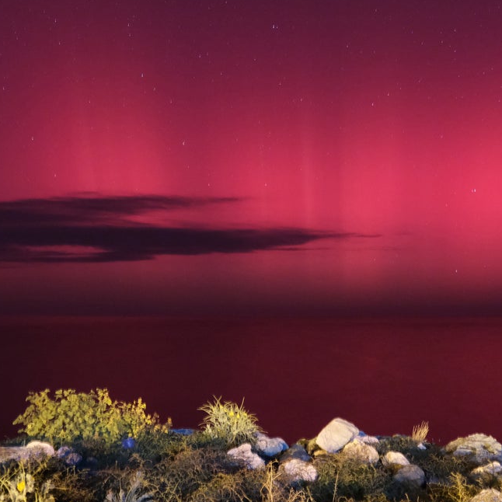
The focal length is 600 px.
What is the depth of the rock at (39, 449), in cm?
650.4
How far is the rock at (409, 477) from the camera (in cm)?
710.9
